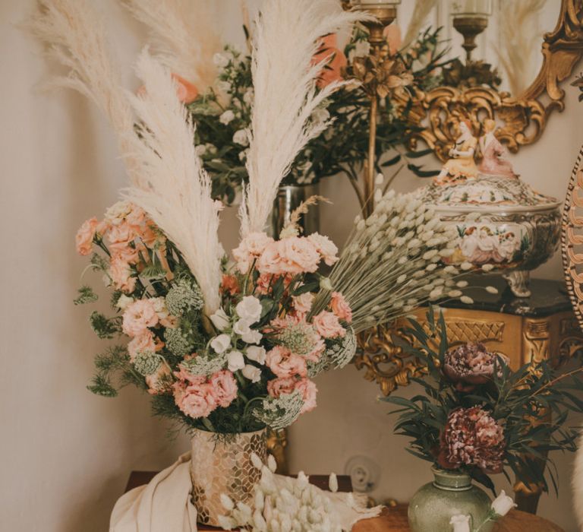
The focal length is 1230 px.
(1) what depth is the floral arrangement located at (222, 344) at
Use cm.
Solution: Looks like 199 cm.
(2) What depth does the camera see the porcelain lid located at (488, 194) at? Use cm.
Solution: 219 cm from the camera.
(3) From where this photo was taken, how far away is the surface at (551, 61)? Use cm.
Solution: Roughly 231 cm from the viewpoint.
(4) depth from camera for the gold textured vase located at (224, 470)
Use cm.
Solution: 214 cm or so.
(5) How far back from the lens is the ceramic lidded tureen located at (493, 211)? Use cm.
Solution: The camera is 217 cm from the ceramic lidded tureen located at (493, 211).
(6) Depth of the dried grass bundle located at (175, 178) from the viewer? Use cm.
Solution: Depth: 200 cm.
